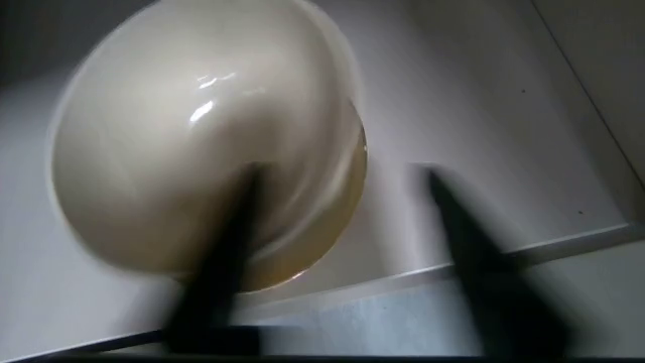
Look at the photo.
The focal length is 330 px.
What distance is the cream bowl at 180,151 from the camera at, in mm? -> The camera is 176 millimetres from the cream bowl at 180,151.
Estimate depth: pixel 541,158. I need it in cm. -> It's about 18.9 centimetres away.
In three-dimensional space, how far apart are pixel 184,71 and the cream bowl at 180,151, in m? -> Roughly 0.043 metres.
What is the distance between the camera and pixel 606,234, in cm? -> Its depth is about 16.7 centimetres.
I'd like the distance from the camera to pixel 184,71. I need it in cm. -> It's 17.2 centimetres away.
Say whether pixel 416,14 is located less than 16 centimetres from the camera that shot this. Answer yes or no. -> No.
